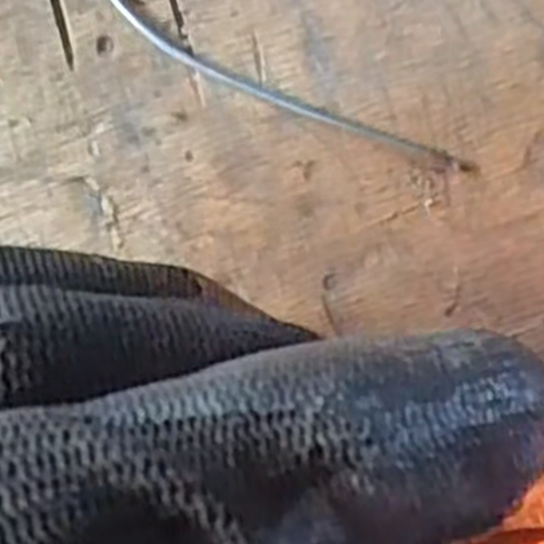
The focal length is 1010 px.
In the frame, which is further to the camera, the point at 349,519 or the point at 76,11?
the point at 76,11

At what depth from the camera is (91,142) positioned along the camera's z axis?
0.160 metres

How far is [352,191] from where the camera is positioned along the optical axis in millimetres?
155

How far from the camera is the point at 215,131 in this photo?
15.8cm

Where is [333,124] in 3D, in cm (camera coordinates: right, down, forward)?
(0.9, -2.3, 15.5)

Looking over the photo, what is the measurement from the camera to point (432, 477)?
0.083 meters

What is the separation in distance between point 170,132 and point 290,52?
23mm

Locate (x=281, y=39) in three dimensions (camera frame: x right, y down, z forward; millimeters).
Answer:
(1, -36, 156)

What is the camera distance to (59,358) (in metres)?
0.090

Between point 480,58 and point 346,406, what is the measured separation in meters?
0.087

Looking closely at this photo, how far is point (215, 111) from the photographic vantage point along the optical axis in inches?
6.21

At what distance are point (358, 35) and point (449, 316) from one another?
0.149 ft

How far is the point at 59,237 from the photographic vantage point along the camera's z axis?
0.160m

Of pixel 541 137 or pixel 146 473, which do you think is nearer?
pixel 146 473

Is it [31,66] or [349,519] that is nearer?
[349,519]

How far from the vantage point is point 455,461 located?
0.084 m

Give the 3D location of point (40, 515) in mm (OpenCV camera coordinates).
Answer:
(-16, 17, 72)

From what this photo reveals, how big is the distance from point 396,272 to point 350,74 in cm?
3.1

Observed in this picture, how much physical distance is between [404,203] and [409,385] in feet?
0.235

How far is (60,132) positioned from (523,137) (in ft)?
0.236

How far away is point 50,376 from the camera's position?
8.8 centimetres
